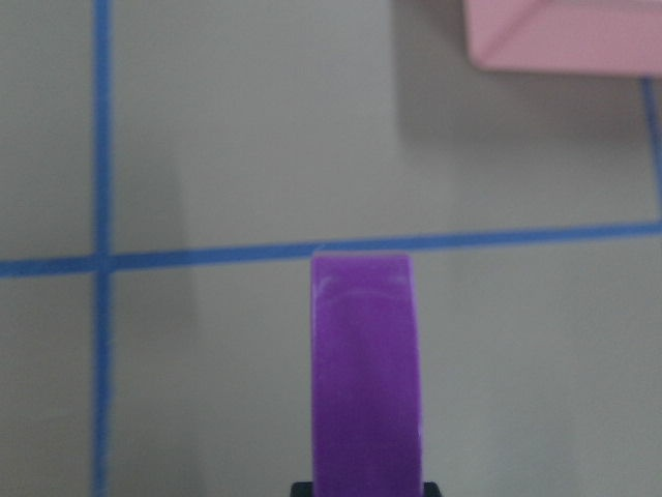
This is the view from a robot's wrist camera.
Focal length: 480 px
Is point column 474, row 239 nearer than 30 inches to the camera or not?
Yes
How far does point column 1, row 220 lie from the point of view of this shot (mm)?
Close to 274 millimetres.
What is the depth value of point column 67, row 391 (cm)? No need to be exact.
27 centimetres from the camera.
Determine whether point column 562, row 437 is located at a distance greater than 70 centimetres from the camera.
No
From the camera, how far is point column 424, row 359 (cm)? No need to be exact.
Point column 424, row 359 sits about 32 centimetres away.
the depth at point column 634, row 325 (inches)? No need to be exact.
14 inches from the camera.
